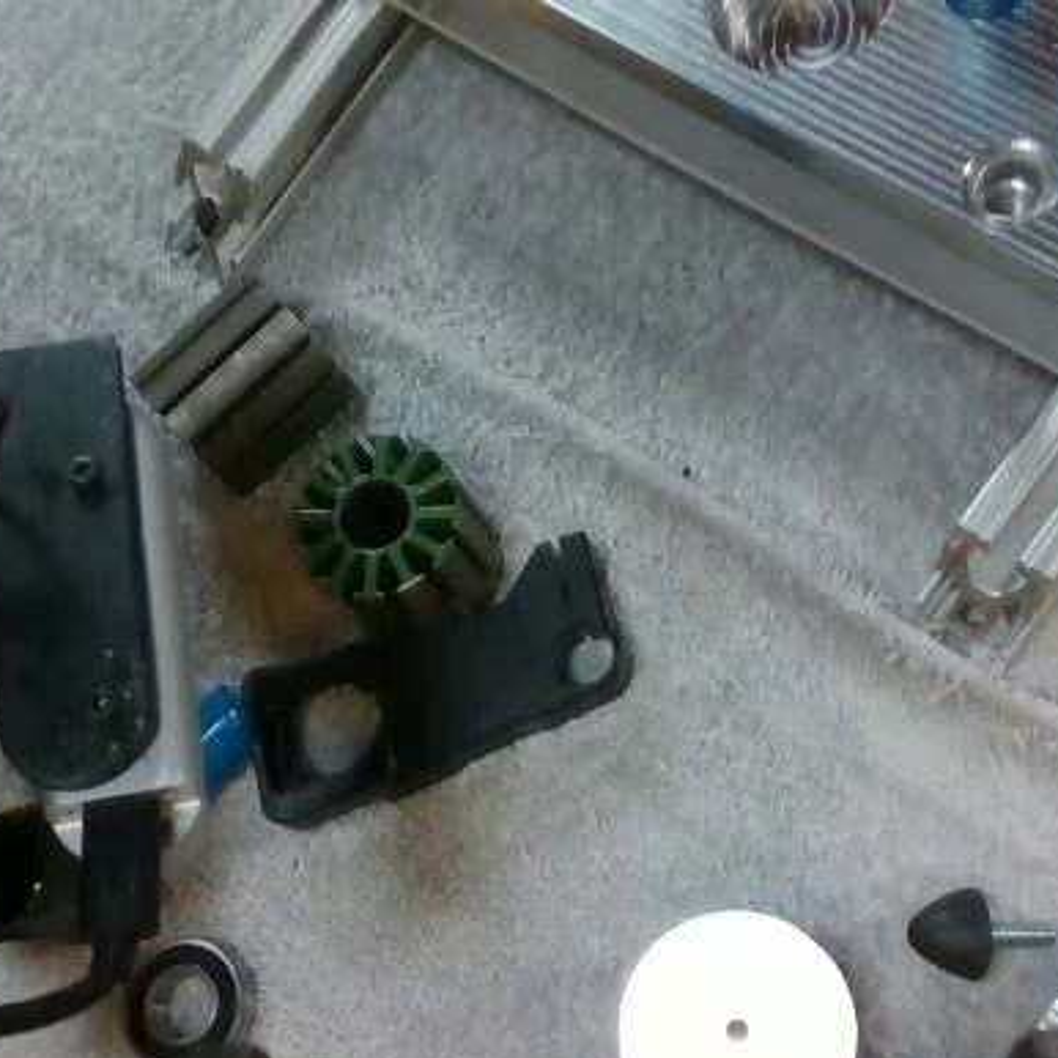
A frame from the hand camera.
How wide does the hand have to open to take the round ridged disc @ x=398, y=541? In centimetres, please.
Answer: 3.8 centimetres
Please tell me the depth of the round ridged disc @ x=398, y=541 as seen from the camera. In centimetres, please.
Answer: 37.6 centimetres
